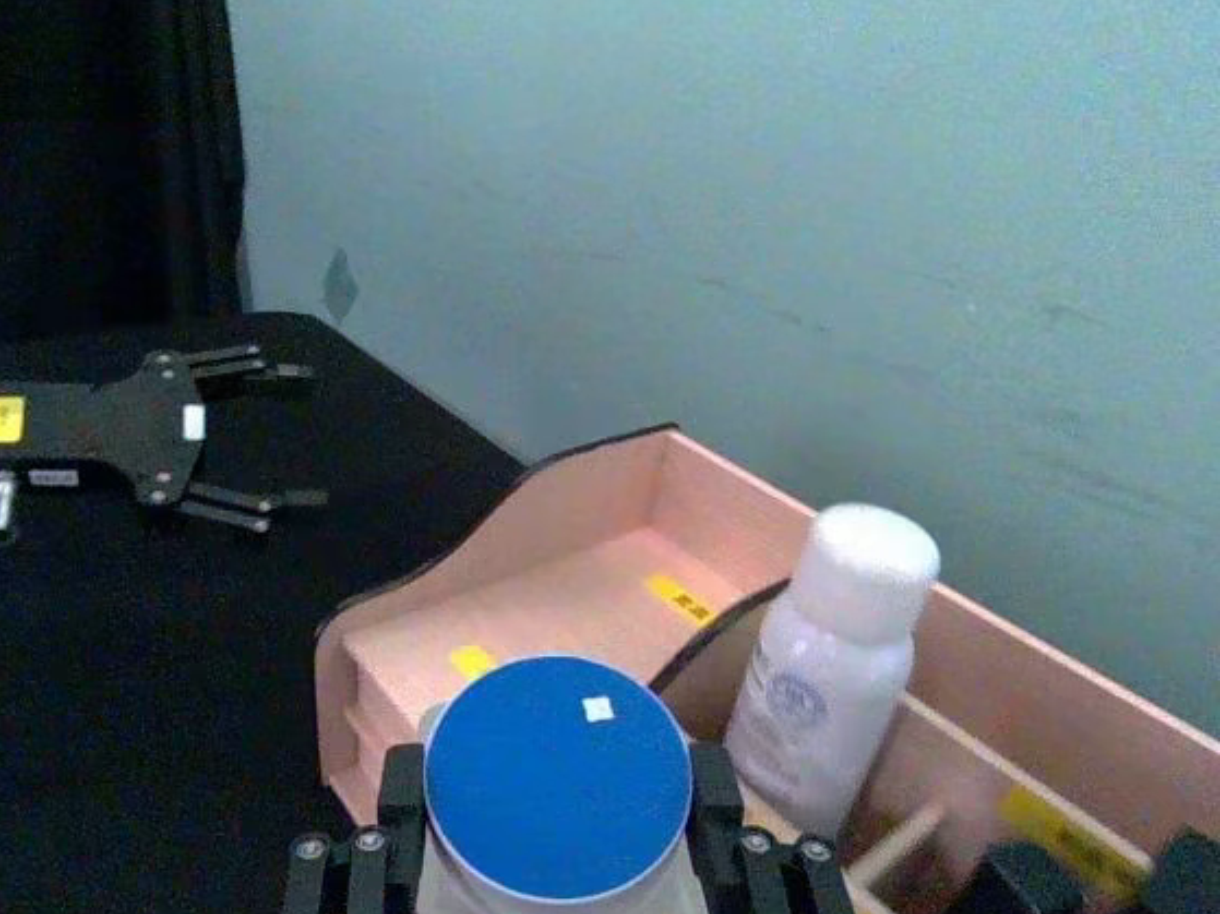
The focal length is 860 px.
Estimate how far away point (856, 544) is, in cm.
23.2
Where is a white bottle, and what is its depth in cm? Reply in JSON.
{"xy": [834, 653], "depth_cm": 24.0}
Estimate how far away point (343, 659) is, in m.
0.347
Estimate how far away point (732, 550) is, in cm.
39.3
